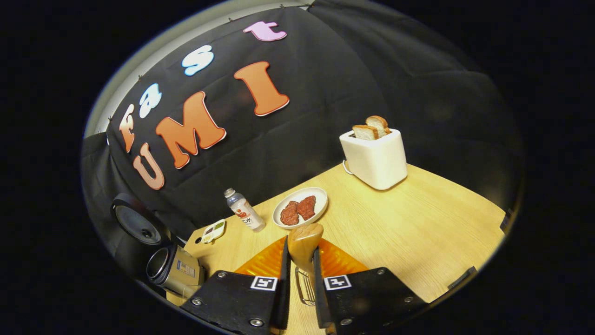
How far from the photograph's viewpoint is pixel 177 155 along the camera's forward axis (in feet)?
1.762

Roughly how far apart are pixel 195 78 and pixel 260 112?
0.416m

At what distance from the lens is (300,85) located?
0.525 m

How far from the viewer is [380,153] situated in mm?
289

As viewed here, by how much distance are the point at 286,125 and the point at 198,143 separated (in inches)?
15.97

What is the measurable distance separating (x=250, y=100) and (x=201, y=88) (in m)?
0.265

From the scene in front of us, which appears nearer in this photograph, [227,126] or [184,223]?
[227,126]

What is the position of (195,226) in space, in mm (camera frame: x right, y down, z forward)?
(-629, 379, 667)

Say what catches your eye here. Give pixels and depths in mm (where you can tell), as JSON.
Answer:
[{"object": "white plate", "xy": [320, 204], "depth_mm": 415}, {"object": "chopstick holder", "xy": [302, 291]}, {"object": "little dish", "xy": [213, 231], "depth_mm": 558}, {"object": "rice cooker", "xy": [174, 271]}, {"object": "wooden spoon", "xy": [303, 246], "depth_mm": 109}, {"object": "small bottle", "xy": [244, 210], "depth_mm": 423}]

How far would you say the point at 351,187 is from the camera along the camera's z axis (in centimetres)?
43.4

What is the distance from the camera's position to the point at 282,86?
0.518 m

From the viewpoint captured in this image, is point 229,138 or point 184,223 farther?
point 184,223

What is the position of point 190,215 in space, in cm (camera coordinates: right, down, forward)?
(-62.1, 28.5, 64.3)

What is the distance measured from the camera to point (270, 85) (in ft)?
1.669

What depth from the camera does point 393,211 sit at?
26.3 cm

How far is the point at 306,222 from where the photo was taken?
0.365m

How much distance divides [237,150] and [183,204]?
0.486 m

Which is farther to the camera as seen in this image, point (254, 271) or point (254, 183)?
point (254, 183)
